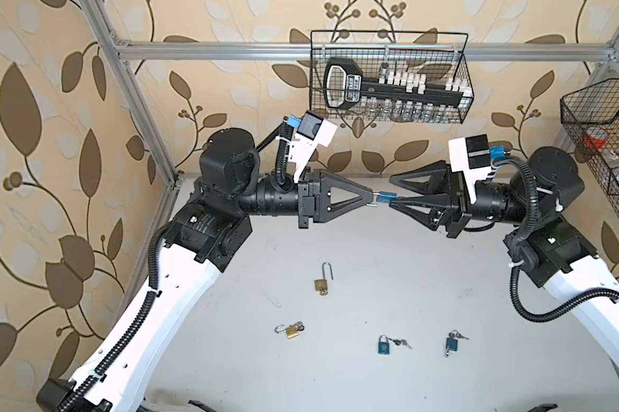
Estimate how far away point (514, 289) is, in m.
0.511
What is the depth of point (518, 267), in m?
0.505
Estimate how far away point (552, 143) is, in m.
1.168
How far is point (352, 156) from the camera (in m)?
1.218
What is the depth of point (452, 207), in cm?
50.7
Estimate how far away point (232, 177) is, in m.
0.470
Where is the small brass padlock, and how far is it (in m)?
(292, 330), 0.904 m
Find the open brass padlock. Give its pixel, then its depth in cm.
(321, 285), 98.4 cm
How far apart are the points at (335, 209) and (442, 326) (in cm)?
51.4
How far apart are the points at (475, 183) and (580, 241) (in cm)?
15.2
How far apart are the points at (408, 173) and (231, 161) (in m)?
0.245
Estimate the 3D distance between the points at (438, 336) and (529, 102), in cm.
67.9
